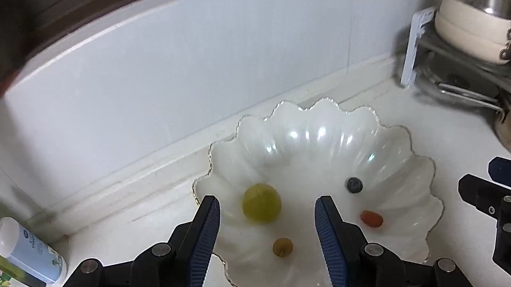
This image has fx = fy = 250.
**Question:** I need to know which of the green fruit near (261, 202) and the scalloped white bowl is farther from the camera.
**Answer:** scalloped white bowl

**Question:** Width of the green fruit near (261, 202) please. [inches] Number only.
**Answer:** 1.8

